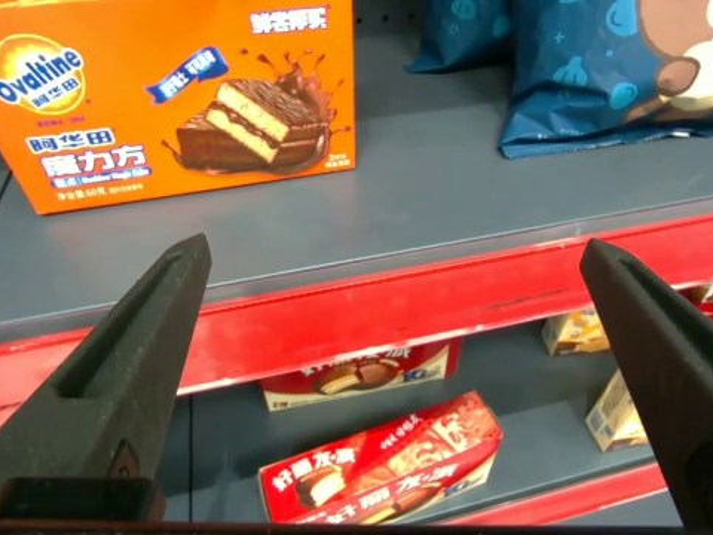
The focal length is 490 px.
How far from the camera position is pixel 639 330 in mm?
97

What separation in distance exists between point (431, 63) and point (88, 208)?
0.951 feet

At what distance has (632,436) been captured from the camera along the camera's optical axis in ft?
1.93

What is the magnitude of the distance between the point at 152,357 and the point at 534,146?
0.28 meters

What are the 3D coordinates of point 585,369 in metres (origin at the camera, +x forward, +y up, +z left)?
(0.685, -0.147, -0.330)

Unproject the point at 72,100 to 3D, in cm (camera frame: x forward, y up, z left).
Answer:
(23.2, 8.0, 13.6)

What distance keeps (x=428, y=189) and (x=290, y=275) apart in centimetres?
10.0

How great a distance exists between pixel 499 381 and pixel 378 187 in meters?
0.48

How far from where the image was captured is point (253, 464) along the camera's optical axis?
0.60 metres

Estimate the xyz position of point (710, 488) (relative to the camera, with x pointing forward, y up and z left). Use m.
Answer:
(0.075, -0.035, -0.057)

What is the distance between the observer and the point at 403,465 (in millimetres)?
484

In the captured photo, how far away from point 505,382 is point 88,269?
0.58 metres

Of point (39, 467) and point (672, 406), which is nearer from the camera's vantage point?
point (39, 467)

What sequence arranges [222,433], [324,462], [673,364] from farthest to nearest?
1. [222,433]
2. [324,462]
3. [673,364]

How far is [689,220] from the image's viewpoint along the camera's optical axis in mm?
259

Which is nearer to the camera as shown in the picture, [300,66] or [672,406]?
[672,406]

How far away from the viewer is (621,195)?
0.27 m

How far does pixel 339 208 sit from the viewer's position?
267 millimetres

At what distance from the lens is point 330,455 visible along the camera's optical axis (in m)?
0.49

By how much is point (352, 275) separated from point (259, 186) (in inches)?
3.48

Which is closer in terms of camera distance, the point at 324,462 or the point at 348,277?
the point at 348,277

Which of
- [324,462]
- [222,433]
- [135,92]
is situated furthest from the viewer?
[222,433]

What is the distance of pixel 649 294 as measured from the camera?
101 millimetres
